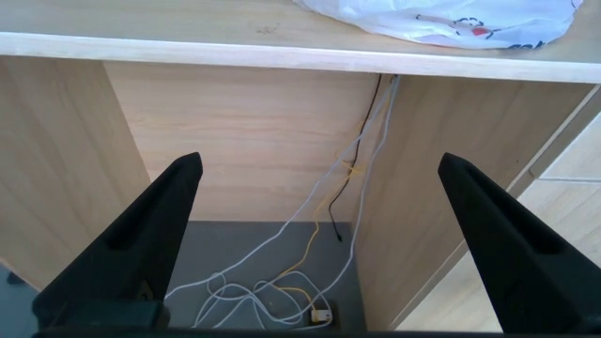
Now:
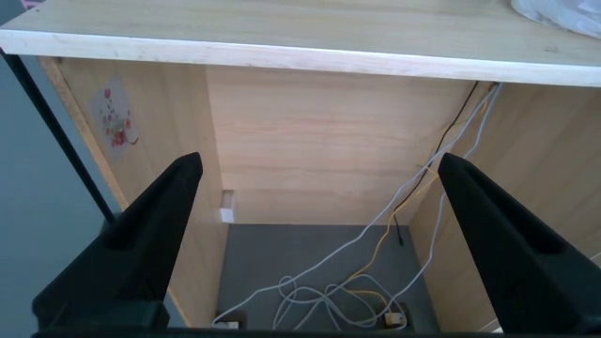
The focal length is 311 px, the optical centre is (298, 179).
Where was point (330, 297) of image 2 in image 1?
[257, 294]
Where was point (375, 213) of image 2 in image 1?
[312, 210]
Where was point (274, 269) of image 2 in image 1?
[205, 265]
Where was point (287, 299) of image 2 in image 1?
[214, 296]
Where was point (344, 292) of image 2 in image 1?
[273, 289]
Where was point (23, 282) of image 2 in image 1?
out of view
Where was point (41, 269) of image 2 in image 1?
out of view
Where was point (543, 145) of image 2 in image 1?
[426, 138]
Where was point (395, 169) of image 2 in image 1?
[322, 165]
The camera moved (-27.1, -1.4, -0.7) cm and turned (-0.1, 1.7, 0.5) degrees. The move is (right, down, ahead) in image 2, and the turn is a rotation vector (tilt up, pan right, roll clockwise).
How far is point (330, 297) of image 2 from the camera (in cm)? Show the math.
Same point in image 1: (257, 294)
Lens distortion: small
Corrected for the turn = (257, 294) rotated by (0.1, -1.7, -0.5) degrees = (249, 294)
Shift in x = 249 − 330 = -81 px
Pixels from centre = 249 − 298 = -49 px
Depth = (focal length × move right − pixels from centre × move ahead) ÷ shift = (311 × (-27.1) − (-49) × (-0.7)) ÷ (-81) = (-8428.1 − 34.3) ÷ (-81) = -8462.4 ÷ (-81) = 104.5 cm
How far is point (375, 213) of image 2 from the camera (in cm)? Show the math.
Same point in image 1: (312, 210)
Lens distortion: small
Corrected for the turn = (312, 210) rotated by (0.1, -1.7, -0.5) degrees = (303, 209)
Shift in x = 303 − 375 = -72 px
Pixels from centre = 303 − 298 = 5 px
Depth = (focal length × move right − pixels from centre × move ahead) ÷ shift = (311 × (-27.1) − 5 × (-0.7)) ÷ (-72) = (-8428.1 − (-3.5)) ÷ (-72) = -8424.6 ÷ (-72) = 117.0 cm
